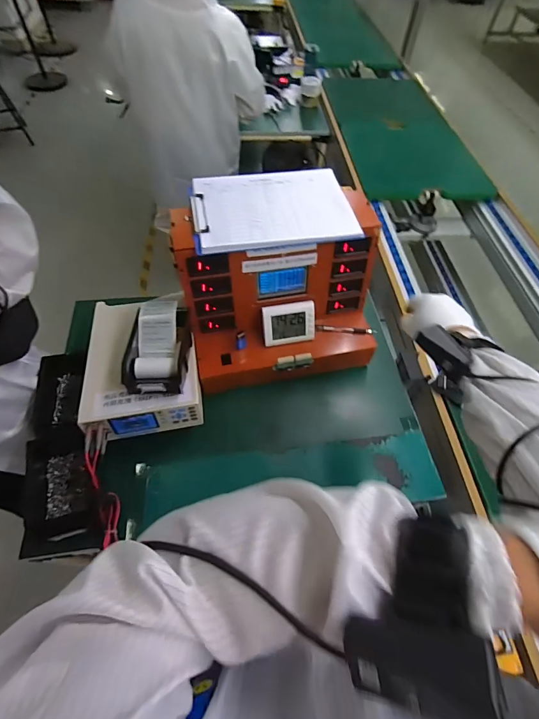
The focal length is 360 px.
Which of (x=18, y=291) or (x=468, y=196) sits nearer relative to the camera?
(x=18, y=291)

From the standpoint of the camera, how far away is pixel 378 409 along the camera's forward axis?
84.3cm

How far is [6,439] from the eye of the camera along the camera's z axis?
2.408 feet

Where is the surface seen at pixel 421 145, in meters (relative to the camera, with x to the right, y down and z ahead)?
(0.637, -0.896, 1.463)

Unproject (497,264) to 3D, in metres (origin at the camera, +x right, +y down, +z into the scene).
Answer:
(0.771, -0.322, 1.186)

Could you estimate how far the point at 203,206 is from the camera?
0.693 metres

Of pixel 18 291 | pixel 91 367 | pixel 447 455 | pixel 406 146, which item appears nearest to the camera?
pixel 18 291

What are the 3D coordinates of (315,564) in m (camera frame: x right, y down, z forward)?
(0.028, 0.123, 0.220)

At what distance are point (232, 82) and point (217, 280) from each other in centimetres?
88.7

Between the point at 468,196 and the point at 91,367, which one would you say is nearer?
the point at 91,367

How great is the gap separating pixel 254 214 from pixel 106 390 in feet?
1.432

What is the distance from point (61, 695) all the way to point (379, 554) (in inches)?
6.84

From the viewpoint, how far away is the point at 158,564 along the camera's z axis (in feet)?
0.735

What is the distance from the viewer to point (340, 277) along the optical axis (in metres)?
0.772

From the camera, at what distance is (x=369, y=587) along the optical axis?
8.01 inches

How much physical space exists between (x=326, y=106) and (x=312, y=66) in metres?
0.181

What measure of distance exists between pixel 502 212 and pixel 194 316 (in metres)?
1.177

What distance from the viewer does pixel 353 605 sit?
0.664 feet

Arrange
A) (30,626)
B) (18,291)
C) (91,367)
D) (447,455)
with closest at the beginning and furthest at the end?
(30,626)
(18,291)
(91,367)
(447,455)

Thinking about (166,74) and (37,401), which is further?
(166,74)

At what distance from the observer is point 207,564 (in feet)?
0.783

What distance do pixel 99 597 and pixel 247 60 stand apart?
145.3 centimetres

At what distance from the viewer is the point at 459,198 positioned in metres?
1.305
